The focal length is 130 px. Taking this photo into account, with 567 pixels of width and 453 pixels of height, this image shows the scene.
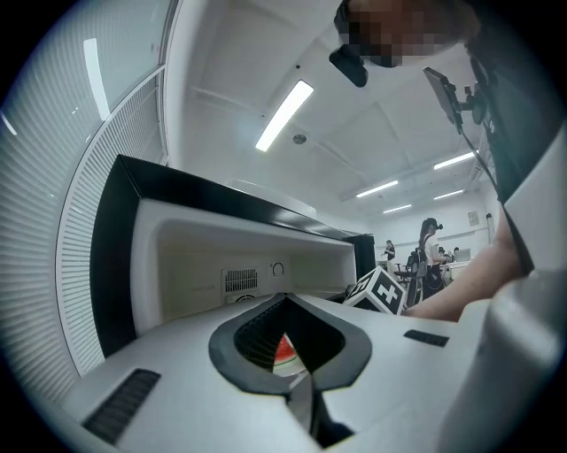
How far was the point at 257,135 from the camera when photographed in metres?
2.191

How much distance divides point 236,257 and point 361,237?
0.314 meters

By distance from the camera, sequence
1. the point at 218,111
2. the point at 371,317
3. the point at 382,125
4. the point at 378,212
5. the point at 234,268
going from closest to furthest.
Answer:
the point at 371,317 → the point at 234,268 → the point at 218,111 → the point at 382,125 → the point at 378,212

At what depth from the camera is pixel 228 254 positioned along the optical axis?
28.8cm

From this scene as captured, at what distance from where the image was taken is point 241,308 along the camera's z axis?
8.0cm

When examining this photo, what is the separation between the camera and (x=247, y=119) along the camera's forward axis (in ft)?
6.091

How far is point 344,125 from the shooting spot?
1.980 m

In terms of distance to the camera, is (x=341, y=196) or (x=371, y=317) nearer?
(x=371, y=317)

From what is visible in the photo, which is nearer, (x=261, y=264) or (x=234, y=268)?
(x=234, y=268)

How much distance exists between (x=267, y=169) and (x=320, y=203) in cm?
185.9

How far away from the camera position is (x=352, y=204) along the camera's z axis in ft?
15.372

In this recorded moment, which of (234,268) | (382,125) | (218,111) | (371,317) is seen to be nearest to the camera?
(371,317)

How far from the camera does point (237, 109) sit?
1.649 metres

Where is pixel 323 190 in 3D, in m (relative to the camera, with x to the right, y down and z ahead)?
(1.287, -1.184, 3.996)

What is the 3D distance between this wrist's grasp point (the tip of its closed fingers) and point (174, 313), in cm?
24.2

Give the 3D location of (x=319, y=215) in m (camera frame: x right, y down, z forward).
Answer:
(1.099, -0.389, 3.905)

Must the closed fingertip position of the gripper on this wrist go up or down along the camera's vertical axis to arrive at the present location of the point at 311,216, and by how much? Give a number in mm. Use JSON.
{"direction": "up", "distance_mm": 78}

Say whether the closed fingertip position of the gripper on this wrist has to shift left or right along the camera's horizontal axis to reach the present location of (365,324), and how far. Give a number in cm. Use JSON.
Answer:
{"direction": "right", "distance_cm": 3.7}

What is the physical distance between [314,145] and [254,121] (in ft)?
4.208

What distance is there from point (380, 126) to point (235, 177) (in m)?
3.136

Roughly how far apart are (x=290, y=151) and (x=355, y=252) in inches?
113.70

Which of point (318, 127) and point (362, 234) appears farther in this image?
point (318, 127)

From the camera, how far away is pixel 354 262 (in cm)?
30.6

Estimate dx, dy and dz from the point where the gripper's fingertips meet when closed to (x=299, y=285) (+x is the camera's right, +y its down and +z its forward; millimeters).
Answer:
(46, 125, 287)

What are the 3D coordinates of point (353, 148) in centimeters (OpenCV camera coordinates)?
(153.2, -175.2, 246.2)

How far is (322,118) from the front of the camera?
6.204ft

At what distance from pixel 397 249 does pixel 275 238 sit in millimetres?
6050
